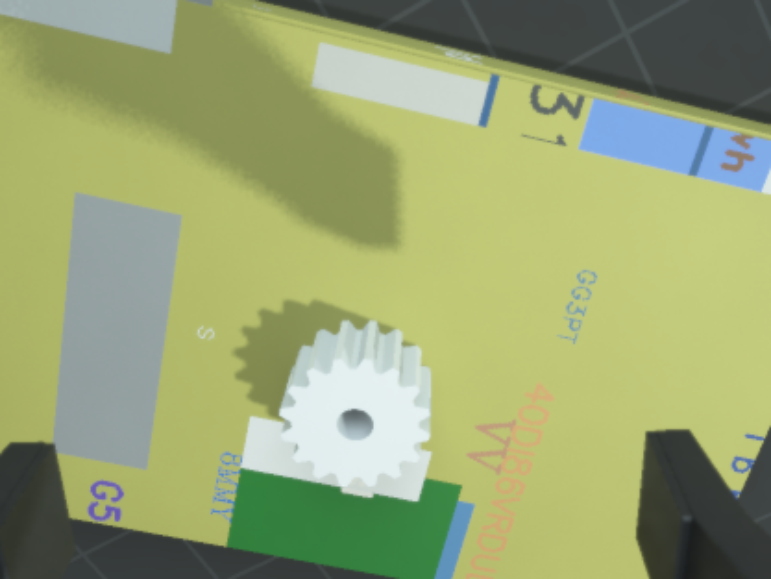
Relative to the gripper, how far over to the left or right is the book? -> Left 8 mm.
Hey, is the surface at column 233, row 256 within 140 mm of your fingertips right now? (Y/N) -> Y.
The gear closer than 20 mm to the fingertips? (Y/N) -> N.
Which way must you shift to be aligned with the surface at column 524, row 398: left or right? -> Right.
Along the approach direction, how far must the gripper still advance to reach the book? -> 65 mm.
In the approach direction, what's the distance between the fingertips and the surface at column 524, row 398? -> 64 mm.
